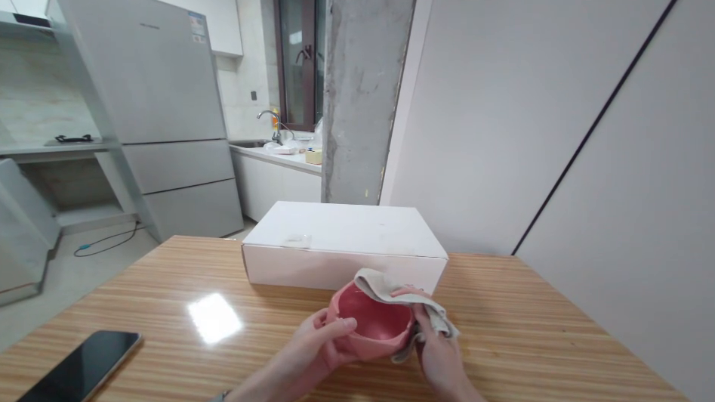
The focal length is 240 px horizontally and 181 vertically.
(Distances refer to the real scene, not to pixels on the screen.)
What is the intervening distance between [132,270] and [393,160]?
75.6 cm

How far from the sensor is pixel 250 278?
425 mm

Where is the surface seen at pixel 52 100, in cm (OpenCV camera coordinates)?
(-208.9, -91.9, 132.8)

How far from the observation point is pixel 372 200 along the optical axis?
78.4cm

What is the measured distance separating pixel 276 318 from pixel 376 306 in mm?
166

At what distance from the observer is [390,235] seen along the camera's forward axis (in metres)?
0.455

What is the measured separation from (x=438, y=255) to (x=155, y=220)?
65.40 inches

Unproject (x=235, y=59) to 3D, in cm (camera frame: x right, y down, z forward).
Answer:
(-109.0, -167.1, 196.5)

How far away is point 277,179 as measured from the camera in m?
1.345

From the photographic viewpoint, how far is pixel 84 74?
869 mm

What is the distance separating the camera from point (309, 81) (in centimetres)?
180.5

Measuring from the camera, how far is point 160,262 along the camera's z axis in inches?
18.37

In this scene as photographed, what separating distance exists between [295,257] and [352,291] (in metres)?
0.116

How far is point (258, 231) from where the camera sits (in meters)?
0.426

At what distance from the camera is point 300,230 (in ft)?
1.447

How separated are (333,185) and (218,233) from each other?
117.2 centimetres

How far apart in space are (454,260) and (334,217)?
0.318 meters

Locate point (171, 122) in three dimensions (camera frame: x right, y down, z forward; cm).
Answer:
(-99.1, -55.4, 112.5)
